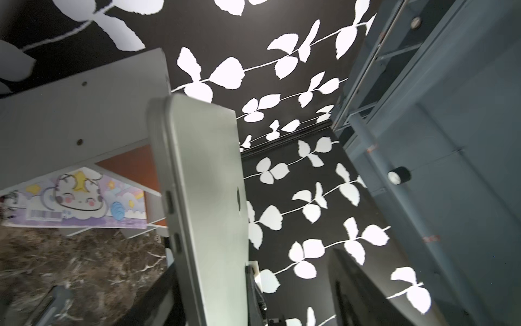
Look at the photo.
(1) How big is the sideways gap from the hand to the cartoon cat notebook at pixel [80, 198], and which way, in cm? A rough figure will do.
Solution: left by 31 centimetres
(2) Along the gripper's axis, how far is the cartoon cat notebook at pixel [80, 198] ahead of the jaws, in cm? A rough figure will do.
Solution: approx. 20 centimetres
